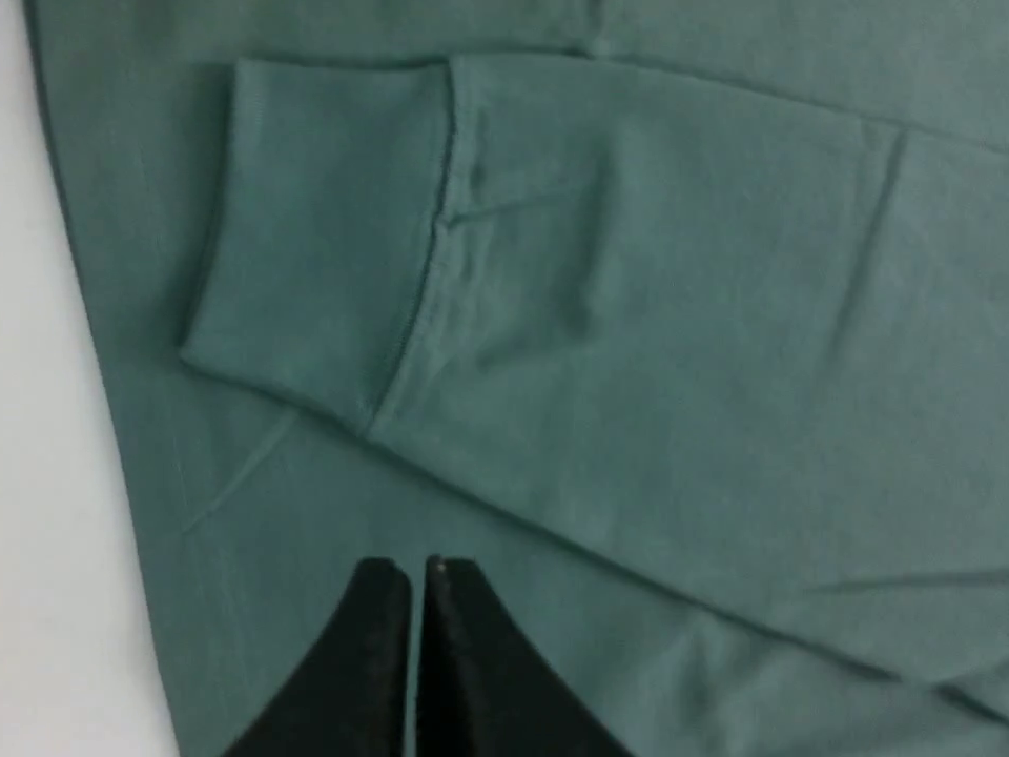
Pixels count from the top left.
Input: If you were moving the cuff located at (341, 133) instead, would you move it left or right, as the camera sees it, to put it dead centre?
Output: right
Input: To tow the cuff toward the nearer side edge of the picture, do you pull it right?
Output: no
